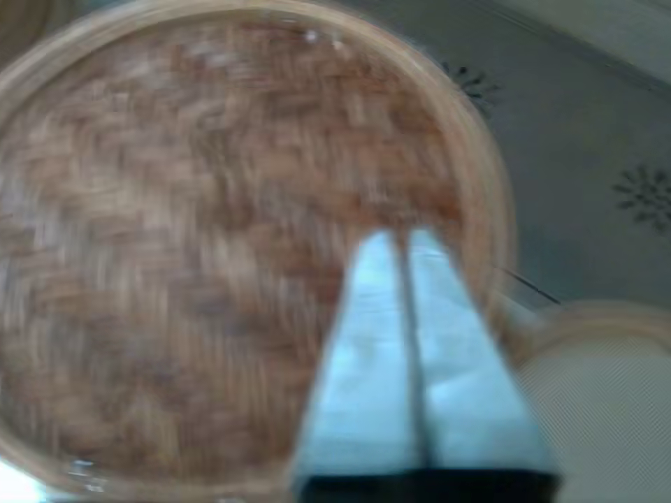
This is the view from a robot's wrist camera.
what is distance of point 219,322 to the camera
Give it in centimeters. 15.6
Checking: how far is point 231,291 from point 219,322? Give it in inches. 0.4
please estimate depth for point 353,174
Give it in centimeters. 16.9
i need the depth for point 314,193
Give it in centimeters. 16.7
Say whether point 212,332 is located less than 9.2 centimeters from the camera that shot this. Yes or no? No
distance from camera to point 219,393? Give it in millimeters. 154
